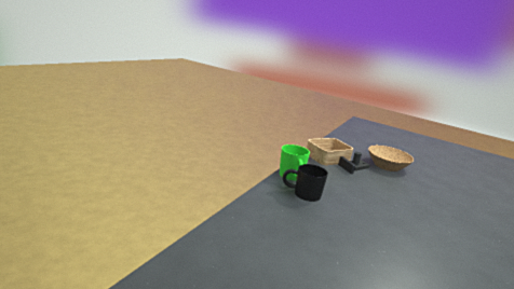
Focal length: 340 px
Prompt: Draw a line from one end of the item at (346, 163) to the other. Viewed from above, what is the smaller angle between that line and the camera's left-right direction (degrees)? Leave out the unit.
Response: 67

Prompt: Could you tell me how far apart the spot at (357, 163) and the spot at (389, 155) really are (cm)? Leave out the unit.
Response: 17.3

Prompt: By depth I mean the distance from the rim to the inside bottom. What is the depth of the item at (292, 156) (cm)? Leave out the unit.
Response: 7.0

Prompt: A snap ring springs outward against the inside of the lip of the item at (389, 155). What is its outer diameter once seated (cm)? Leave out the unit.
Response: 13.6

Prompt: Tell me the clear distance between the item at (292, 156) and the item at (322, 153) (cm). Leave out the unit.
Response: 10.8

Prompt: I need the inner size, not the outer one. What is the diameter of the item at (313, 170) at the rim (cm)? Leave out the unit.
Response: 6.9

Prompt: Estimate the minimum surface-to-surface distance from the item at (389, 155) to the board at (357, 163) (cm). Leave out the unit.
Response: 2.4

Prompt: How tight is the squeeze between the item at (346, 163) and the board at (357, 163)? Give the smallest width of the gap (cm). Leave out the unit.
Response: 1.1

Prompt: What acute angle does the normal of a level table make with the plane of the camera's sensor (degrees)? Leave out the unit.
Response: 21

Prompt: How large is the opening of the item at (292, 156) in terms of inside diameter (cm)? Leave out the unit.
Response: 7.0

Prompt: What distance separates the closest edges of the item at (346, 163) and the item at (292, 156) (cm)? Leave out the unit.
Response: 15.3

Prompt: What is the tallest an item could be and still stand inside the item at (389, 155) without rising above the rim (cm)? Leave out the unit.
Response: 3.8

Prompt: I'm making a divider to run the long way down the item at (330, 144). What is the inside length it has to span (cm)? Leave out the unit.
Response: 11.1

